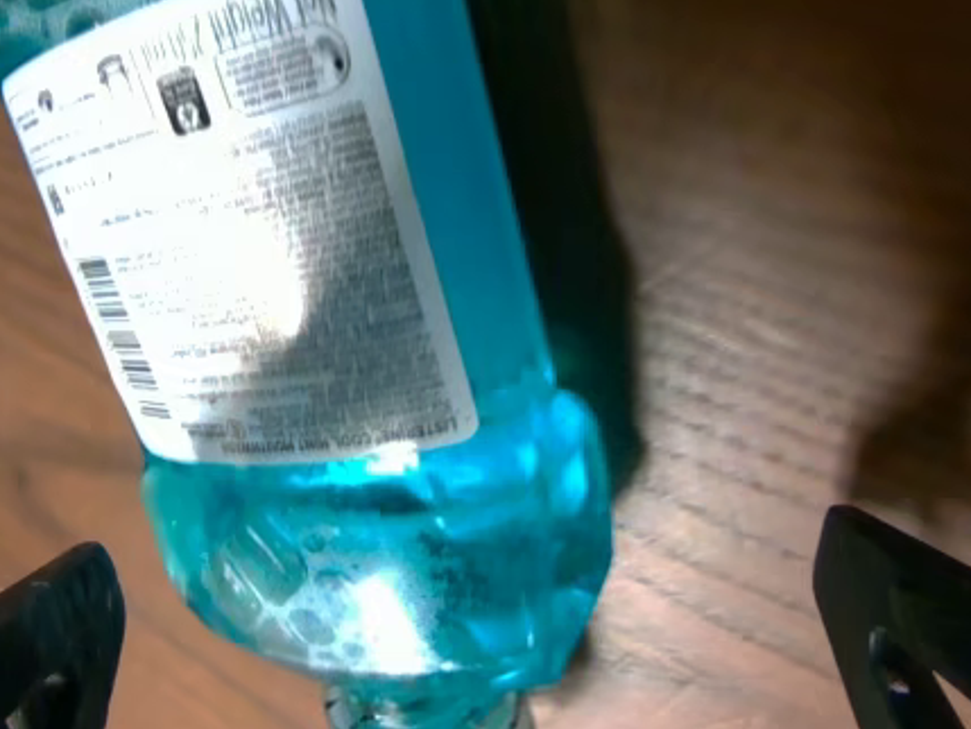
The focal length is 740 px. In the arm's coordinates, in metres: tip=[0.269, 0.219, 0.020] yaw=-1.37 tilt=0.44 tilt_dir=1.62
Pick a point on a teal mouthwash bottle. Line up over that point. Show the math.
Teal mouthwash bottle: at (229, 57)
Spot straight below the gripper: (444, 592)
Offset right in the picture: about -0.021 m
Offset up in the picture: about 0.066 m
Picture right, in the arm's axes = (cos(yaw), sin(yaw)) = (cos(-1.37), sin(-1.37)) = (0.199, -0.980)
Picture up, in the arm's axes = (-sin(yaw), cos(yaw)) = (0.980, 0.199)
Move = offset right * picture right + offset up * picture up = -0.021 * (0.199, -0.980) + 0.066 * (0.980, 0.199) = (0.061, 0.034) m
Goal = tip + move = (0.269, 0.219) + (0.061, 0.034) = (0.330, 0.253) m
Distance to move = sqrt(0.061^2 + 0.034^2) = 0.070 m
Already lined up (within 0.02 m)? 0.070 >= 0.02, so no
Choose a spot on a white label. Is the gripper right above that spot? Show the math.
White label: at (204, 114)
Spot straight below the gripper: (444, 592)
Offset right in the picture: about -0.026 m
Offset up in the picture: about 0.059 m
Picture right, in the arm's axes = (cos(yaw), sin(yaw)) = (cos(-1.37), sin(-1.37)) = (0.199, -0.980)
Picture up, in the arm's axes = (-sin(yaw), cos(yaw)) = (0.980, 0.199)
Move = offset right * picture right + offset up * picture up = -0.026 * (0.199, -0.980) + 0.059 * (0.980, 0.199) = (0.053, 0.037) m
Goal = tip + move = (0.269, 0.219) + (0.053, 0.037) = (0.322, 0.256) m
Distance to move = sqrt(0.053^2 + 0.037^2) = 0.065 m
Lined up (within 0.02 m)? 0.065 >= 0.02, so no
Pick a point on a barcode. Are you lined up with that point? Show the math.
Barcode: at (98, 277)
Spot straight below the gripper: (444, 592)
Offset right in the picture: about -0.045 m
Offset up in the picture: about 0.039 m
Picture right, in the arm's axes = (cos(yaw), sin(yaw)) = (cos(-1.37), sin(-1.37)) = (0.199, -0.980)
Picture up, in the arm's axes = (-sin(yaw), cos(yaw)) = (0.980, 0.199)
Move = offset right * picture right + offset up * picture up = -0.045 * (0.199, -0.980) + 0.039 * (0.980, 0.199) = (0.029, 0.052) m
Goal = tip + move = (0.269, 0.219) + (0.029, 0.052) = (0.298, 0.271) m
Distance to move = sqrt(0.029^2 + 0.052^2) = 0.060 m
Lined up (within 0.02 m)? 0.060 >= 0.02, so no
